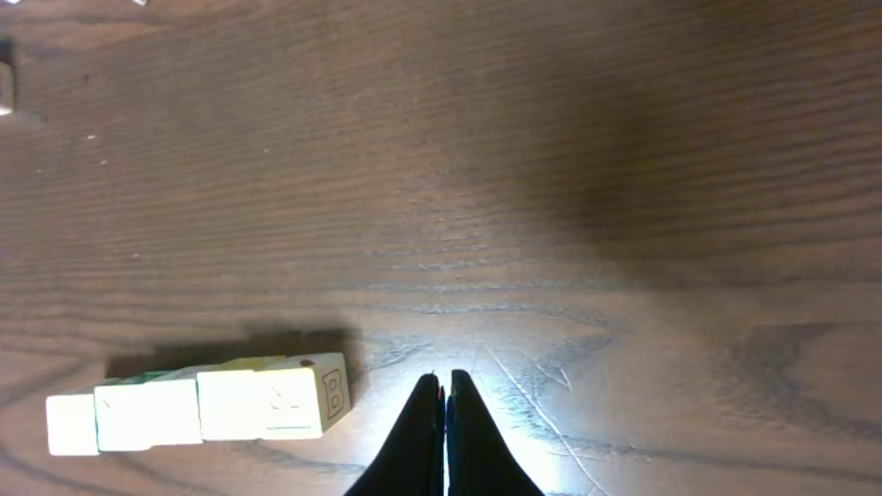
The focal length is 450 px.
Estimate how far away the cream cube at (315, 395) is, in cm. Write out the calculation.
Actual size ≈ 3.7 cm
Endpoints: (264, 400), (348, 393)
Size in the image = √((348 − 264)² + (400 − 393)²) = 84 px
Depth = focal length × actual size ÷ size in the image = 450 × 3.7 ÷ 84 = 19.8 cm
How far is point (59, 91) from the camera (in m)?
0.262
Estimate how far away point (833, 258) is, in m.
0.167
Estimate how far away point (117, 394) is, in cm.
21.1
